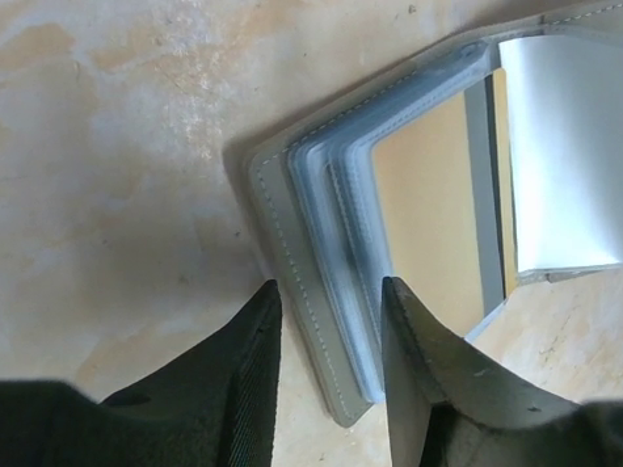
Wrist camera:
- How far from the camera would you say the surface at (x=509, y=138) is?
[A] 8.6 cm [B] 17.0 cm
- B
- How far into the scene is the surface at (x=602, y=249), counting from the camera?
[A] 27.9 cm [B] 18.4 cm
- B
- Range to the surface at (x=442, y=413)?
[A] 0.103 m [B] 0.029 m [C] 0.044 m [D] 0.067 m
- D
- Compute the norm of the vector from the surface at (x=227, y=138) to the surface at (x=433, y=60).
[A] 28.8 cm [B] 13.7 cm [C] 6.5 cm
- C
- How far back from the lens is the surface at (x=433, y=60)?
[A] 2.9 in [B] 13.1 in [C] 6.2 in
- C
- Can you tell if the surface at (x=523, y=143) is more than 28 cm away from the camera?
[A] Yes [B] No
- B
